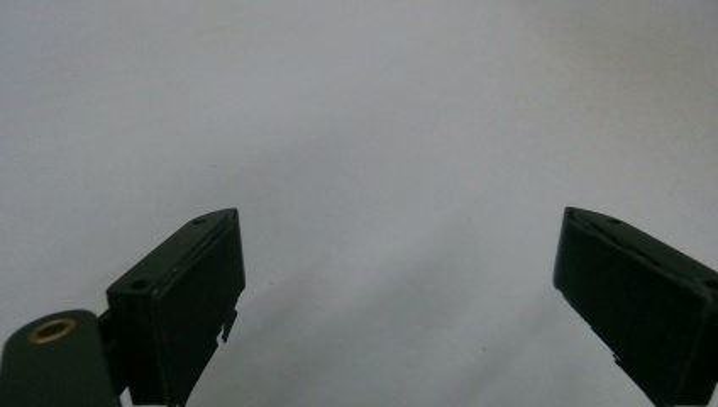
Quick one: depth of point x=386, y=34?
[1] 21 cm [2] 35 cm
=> 1
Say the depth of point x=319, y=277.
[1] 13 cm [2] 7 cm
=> 1
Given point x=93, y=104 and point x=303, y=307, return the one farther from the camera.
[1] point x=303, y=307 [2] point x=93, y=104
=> 2
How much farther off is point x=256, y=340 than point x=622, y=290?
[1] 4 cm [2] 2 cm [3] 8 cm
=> 1
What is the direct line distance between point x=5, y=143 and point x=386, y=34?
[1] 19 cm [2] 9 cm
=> 1
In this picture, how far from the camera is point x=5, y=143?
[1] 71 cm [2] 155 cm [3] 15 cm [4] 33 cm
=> 3
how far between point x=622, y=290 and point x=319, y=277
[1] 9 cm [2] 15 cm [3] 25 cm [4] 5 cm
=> 1
